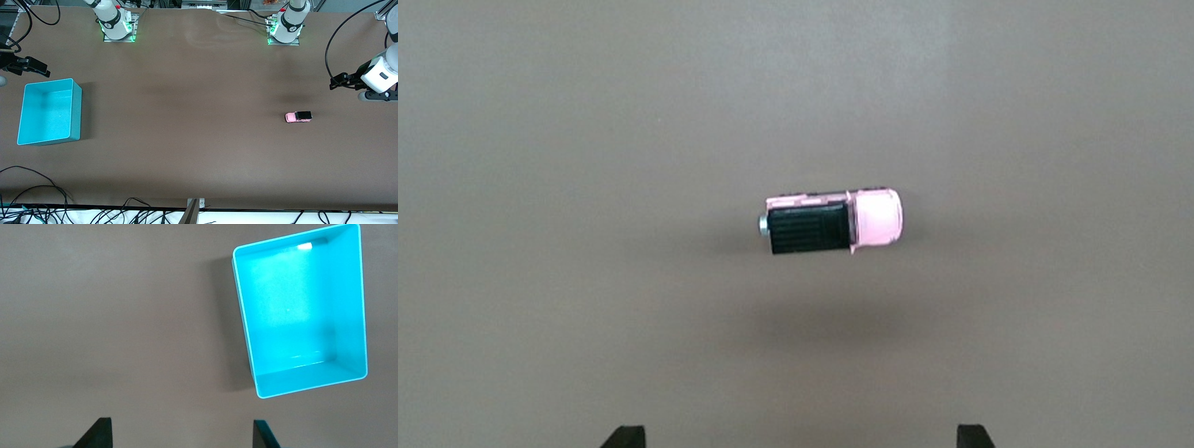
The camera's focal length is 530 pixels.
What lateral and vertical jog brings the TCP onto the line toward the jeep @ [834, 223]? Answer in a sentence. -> In its own frame, the gripper should go toward the jeep @ [834, 223] by 0.3in right and 1.8in up.
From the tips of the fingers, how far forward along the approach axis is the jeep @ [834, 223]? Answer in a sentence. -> The approach depth from the fingertips to the jeep @ [834, 223] is about 12.0in.
